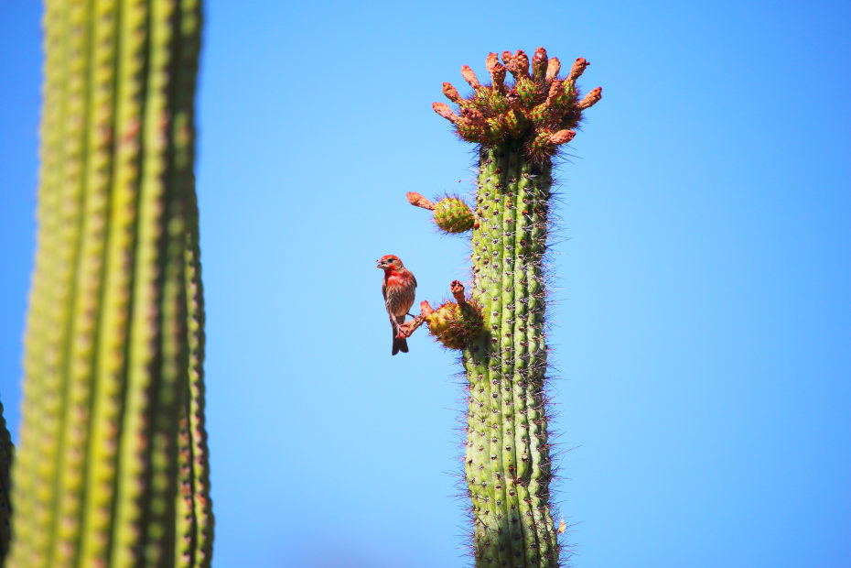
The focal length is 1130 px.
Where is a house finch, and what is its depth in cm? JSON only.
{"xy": [397, 296], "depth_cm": 180.0}
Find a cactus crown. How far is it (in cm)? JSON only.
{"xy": [520, 104], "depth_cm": 130.8}
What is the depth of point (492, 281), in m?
1.281
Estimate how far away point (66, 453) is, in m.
0.724
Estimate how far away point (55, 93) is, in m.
0.740
